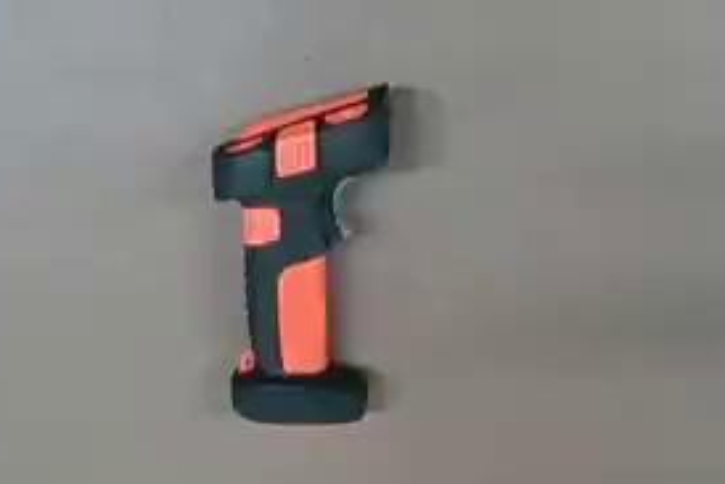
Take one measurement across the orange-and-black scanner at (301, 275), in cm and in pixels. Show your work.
Actual span ≈ 18.4 cm
Endpoints: (301, 107), (301, 421)
Apparent span = 421 - 107 = 314 px
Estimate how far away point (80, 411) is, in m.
0.632
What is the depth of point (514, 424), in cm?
62.5
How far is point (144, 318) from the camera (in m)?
0.621
